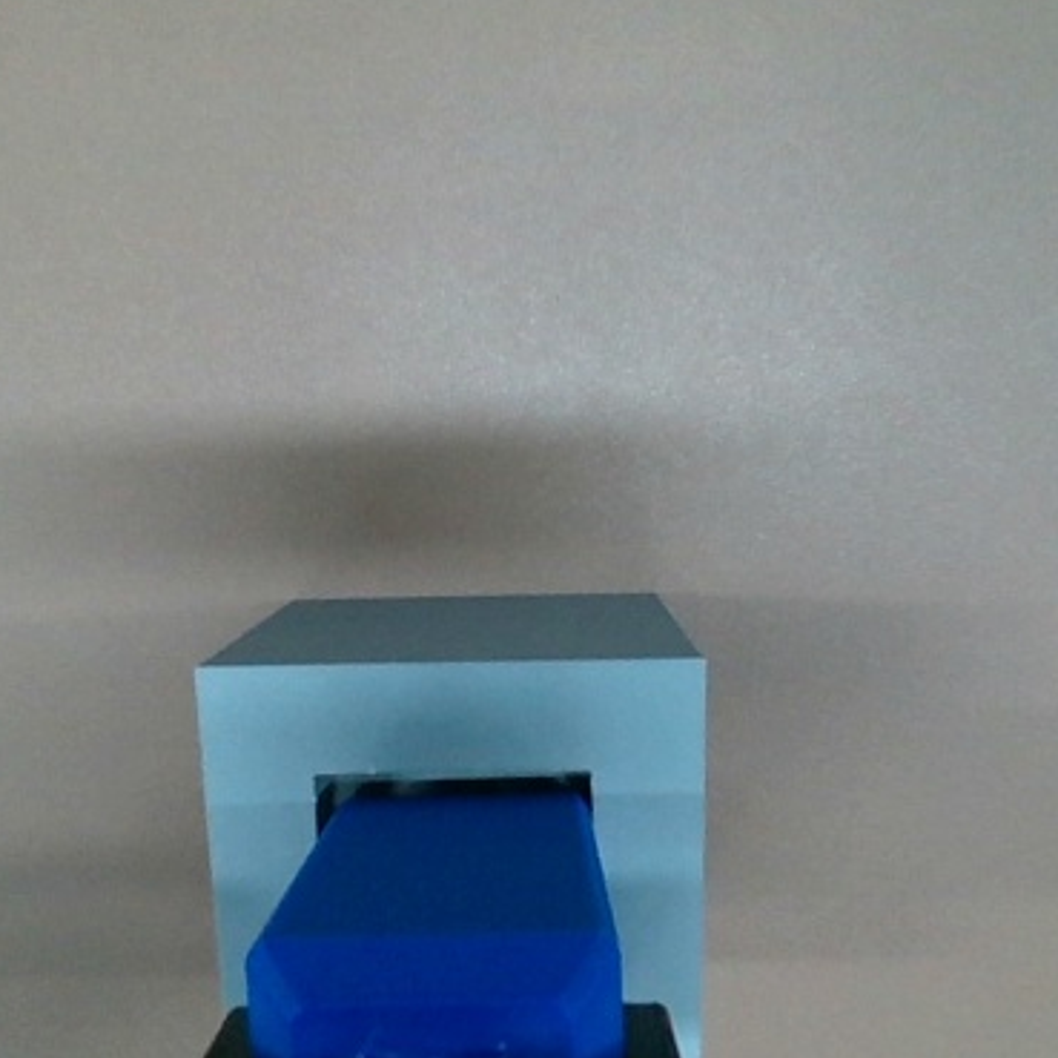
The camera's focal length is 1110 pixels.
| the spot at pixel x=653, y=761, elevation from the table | 7.8 cm |
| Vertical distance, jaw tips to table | 12.7 cm |
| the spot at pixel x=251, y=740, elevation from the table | 7.7 cm |
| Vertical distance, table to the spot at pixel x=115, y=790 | 0.0 cm |
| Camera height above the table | 27.0 cm |
